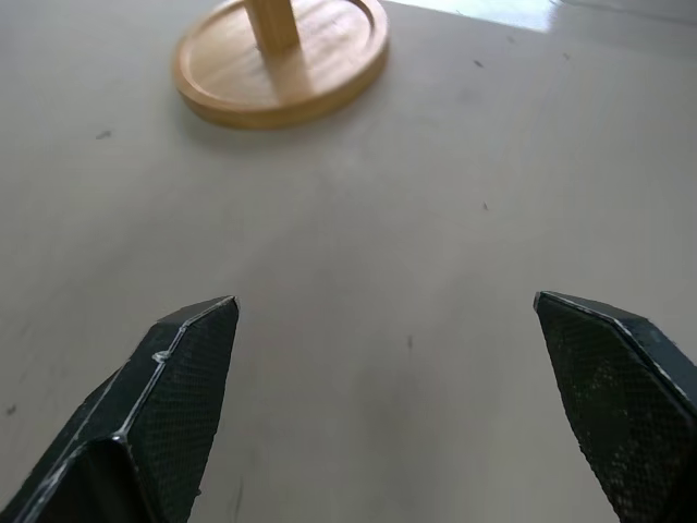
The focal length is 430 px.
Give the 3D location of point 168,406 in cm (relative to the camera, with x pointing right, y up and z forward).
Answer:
(-2.7, -2.3, 6.6)

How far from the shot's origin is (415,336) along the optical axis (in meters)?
0.145

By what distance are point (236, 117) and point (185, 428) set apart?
0.187 meters

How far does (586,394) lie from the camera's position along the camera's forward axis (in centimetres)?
8.0

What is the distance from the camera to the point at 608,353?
74 millimetres

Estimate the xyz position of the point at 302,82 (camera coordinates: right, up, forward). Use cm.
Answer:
(-2.1, 9.4, 22.5)

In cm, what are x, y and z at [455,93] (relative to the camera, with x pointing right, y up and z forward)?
(5.9, 8.8, 22.3)

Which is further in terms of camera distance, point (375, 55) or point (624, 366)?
point (375, 55)

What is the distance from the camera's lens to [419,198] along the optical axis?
18.7 cm

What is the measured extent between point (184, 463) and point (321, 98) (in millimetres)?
190

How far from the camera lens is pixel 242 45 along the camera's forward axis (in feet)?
0.825

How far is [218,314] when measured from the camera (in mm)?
89

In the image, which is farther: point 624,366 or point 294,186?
point 294,186

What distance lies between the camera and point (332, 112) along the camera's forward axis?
22.9cm

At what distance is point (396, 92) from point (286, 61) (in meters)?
0.063

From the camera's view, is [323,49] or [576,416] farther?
[323,49]

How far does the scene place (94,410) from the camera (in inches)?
2.33

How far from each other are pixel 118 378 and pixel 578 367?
82mm

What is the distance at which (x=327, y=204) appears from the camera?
0.634 feet

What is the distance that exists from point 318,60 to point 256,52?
0.132 feet
